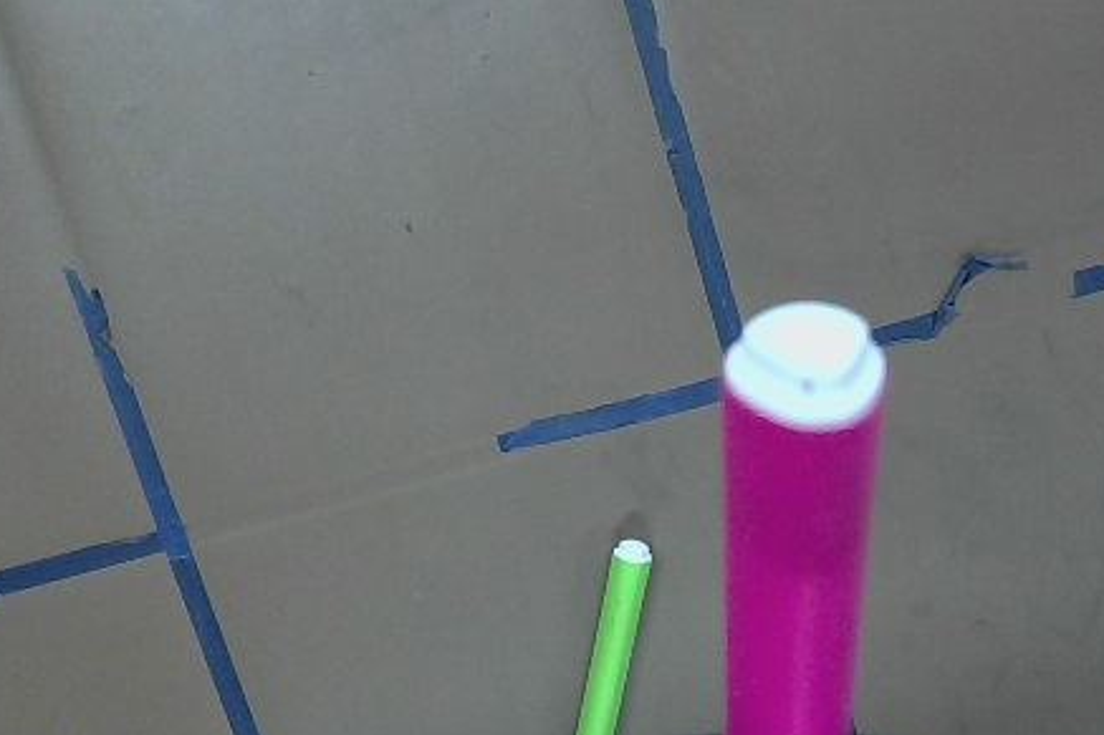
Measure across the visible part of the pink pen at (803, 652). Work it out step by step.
True size ≈ 1.5 cm
Edge pixels: (727, 648), (856, 655)
Apparent size = √((856 - 727)² + (655 - 648)²) = 129 px
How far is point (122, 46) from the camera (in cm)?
44.3
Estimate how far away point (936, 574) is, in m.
0.48
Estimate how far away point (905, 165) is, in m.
0.45
